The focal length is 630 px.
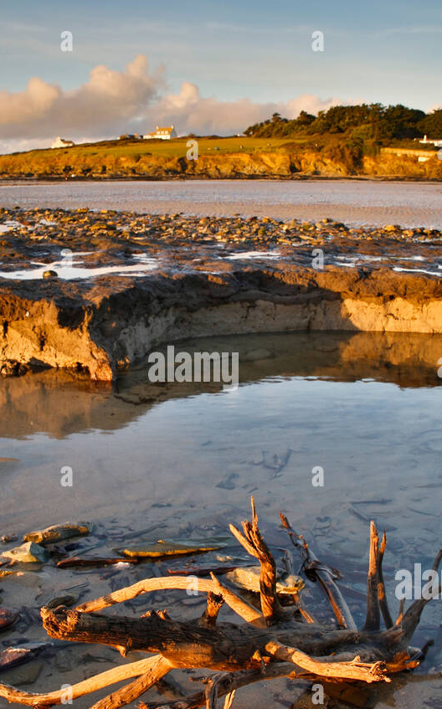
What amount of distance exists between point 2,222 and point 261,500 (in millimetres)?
21234

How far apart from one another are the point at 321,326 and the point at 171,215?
15651mm

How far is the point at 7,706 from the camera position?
3.11 m

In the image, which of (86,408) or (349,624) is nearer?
(349,624)

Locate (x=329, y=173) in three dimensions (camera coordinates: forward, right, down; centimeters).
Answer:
(7161, 1171, -1951)

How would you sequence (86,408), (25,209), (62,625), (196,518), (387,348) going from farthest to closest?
(25,209) > (387,348) > (86,408) > (196,518) > (62,625)

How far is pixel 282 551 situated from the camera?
4771 millimetres

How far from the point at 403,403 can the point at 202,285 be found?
4.40 metres

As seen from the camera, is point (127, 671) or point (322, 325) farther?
point (322, 325)

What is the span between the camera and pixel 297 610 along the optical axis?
12.8ft

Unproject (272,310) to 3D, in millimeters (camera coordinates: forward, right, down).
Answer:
(11945, 946, -804)

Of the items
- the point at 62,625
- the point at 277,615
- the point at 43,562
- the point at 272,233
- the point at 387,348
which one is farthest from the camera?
the point at 272,233

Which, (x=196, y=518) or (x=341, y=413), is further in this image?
(x=341, y=413)

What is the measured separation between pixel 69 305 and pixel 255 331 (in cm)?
389

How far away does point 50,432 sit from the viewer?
275 inches

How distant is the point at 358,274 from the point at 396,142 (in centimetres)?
7163

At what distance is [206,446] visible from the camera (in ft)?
22.3

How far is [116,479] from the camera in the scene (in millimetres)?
5941

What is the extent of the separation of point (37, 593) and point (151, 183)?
5947 centimetres

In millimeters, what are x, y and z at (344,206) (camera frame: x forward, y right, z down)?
(32514, 6084, -7272)

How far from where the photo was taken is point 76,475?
19.6 feet

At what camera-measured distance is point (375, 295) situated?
39.9 feet

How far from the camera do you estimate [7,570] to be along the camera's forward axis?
430cm
